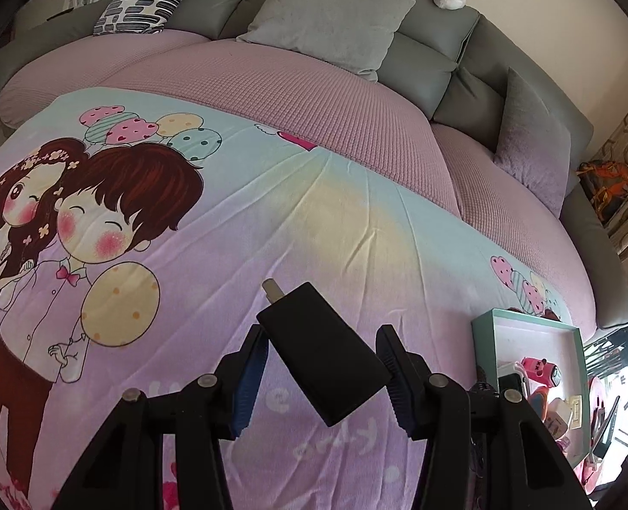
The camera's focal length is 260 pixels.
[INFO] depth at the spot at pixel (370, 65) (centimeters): 57.8
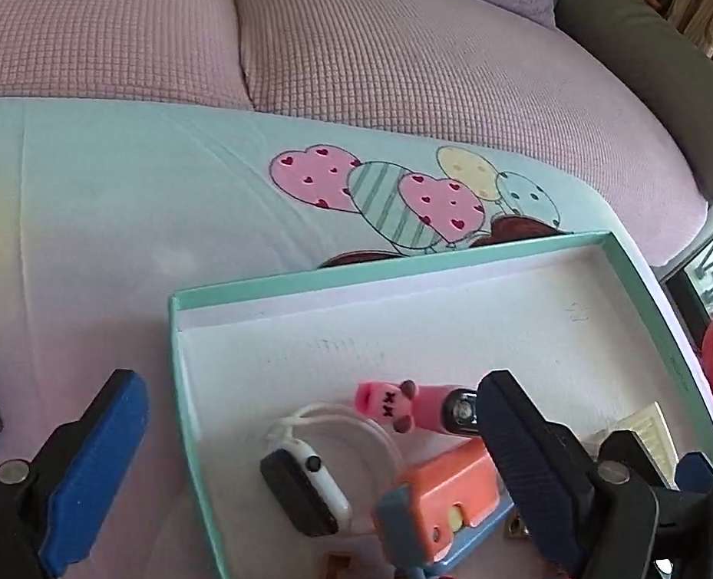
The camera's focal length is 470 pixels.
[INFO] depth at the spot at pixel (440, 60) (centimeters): 45.1
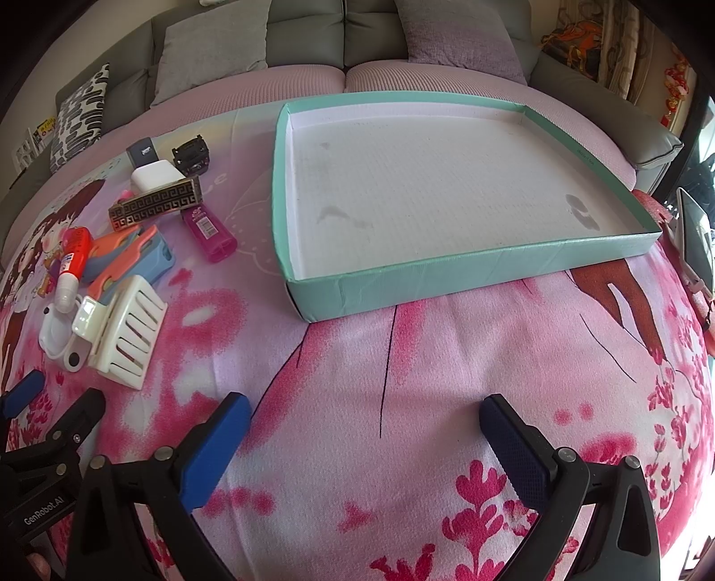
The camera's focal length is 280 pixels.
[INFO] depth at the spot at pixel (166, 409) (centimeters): 10.1
